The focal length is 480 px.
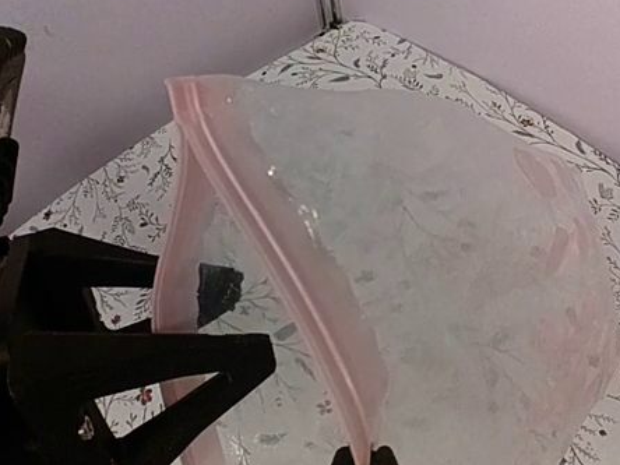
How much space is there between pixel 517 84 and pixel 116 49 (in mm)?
556

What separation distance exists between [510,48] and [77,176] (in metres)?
0.648

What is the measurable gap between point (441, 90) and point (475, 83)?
0.168 feet

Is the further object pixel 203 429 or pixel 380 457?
pixel 203 429

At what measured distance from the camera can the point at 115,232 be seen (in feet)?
1.846

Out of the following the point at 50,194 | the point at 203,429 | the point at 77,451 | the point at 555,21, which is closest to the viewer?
the point at 77,451

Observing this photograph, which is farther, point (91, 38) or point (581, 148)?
point (91, 38)

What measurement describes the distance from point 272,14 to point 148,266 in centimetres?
68.2

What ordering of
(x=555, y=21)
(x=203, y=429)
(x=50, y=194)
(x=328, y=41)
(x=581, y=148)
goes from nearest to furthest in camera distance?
(x=203, y=429) < (x=555, y=21) < (x=581, y=148) < (x=50, y=194) < (x=328, y=41)

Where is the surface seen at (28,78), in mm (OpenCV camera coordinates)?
(-383, -201, 544)

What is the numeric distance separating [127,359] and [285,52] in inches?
30.26

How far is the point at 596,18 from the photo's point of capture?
0.408m

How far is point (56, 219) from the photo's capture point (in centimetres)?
60.0

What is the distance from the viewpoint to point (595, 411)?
33.8 centimetres

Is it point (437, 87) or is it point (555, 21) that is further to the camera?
point (437, 87)

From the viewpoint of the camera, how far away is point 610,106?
1.512 feet

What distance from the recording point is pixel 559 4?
437mm

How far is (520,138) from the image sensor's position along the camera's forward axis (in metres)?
0.534

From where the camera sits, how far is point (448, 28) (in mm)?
608

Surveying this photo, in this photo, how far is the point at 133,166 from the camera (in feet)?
2.063

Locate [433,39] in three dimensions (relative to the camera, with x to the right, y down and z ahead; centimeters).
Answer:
(17.9, -28.5, 64.7)

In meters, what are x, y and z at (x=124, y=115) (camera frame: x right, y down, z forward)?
(-0.285, -0.176, 0.676)

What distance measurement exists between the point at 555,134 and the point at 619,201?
12.3 centimetres
